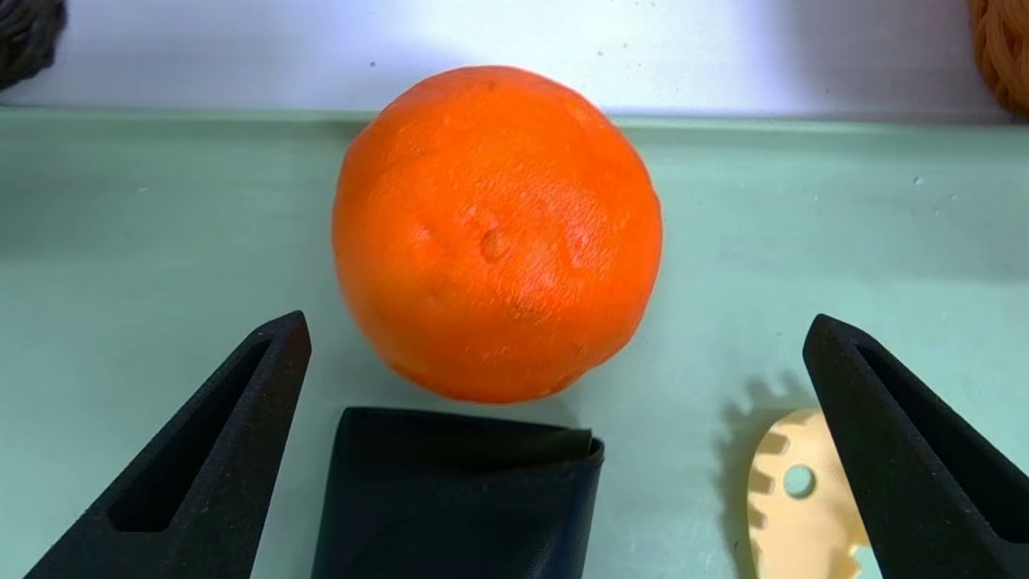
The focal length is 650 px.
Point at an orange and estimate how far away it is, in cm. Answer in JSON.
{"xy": [499, 213], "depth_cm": 11.4}
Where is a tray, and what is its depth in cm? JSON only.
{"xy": [85, 241], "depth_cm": 19.0}
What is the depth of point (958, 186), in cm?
18.9
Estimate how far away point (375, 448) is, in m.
0.175
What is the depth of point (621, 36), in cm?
19.2
